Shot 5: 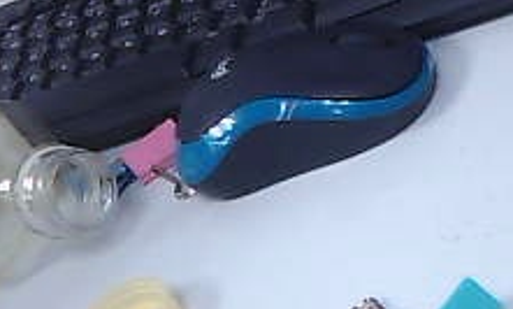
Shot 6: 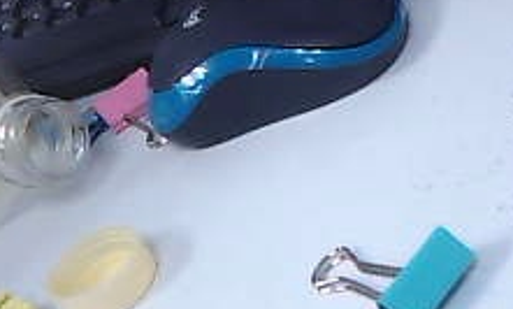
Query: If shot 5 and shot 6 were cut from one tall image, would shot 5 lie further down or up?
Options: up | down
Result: up
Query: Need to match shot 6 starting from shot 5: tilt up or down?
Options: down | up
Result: down
